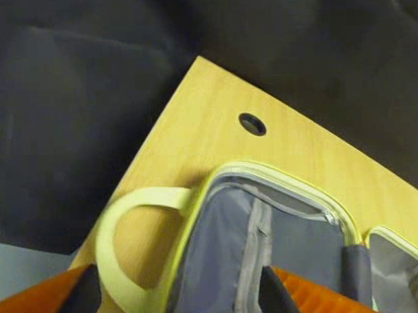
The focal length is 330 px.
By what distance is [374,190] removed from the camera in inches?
25.64

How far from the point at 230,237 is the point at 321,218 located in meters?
0.148

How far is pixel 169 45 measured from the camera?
2.124 ft

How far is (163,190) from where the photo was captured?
0.320 m

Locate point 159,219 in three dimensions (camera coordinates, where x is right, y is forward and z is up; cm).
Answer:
(-4.9, 32.3, -7.3)

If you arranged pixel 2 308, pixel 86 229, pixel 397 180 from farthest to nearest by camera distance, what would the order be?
pixel 86 229
pixel 397 180
pixel 2 308

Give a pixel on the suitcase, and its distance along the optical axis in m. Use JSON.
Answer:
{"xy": [226, 242], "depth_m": 0.307}

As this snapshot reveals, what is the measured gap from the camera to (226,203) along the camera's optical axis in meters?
0.341

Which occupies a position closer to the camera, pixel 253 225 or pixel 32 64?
pixel 253 225

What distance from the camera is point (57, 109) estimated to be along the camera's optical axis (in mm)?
713

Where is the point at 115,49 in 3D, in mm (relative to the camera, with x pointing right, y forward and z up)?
(-199, 639, 261)

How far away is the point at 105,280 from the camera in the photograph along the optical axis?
0.757 ft

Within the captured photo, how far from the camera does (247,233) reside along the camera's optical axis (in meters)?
0.328

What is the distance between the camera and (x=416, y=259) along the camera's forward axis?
1.418ft

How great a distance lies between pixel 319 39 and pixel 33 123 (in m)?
0.686

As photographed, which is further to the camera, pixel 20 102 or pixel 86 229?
pixel 86 229

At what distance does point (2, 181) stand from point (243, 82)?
0.749 m

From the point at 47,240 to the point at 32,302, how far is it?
109.3 cm
